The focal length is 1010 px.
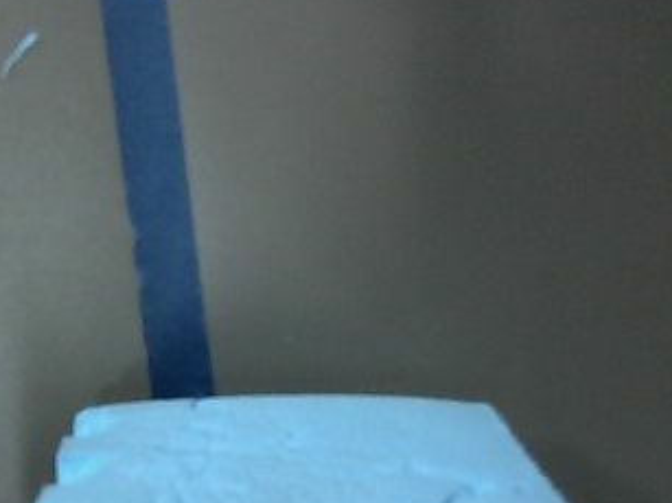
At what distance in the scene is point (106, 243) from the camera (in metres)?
0.156

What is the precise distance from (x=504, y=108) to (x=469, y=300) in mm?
30

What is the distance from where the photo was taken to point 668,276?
166 millimetres

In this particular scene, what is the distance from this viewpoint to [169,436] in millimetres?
132

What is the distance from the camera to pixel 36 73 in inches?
5.96

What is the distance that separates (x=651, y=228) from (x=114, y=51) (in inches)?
3.42

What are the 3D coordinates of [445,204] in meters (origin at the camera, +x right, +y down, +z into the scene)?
(0.017, -0.007, 0.161)

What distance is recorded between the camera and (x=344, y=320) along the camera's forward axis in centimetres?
16.1

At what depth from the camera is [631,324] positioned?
0.545 feet

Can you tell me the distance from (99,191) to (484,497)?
0.074 meters

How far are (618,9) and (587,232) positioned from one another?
1.33 inches

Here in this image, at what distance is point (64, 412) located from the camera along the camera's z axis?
0.158 m

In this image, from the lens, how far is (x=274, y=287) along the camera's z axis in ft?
0.523

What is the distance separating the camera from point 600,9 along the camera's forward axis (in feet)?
0.524

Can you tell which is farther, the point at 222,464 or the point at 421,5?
the point at 421,5

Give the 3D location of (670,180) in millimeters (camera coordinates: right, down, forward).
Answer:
(51, -11, 164)

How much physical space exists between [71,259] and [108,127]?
2.1cm

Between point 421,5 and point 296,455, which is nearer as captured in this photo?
point 296,455

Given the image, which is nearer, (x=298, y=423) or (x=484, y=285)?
(x=298, y=423)

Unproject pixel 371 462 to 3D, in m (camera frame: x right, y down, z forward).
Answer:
(0.004, 0.026, 0.127)

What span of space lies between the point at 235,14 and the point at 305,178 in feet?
0.088
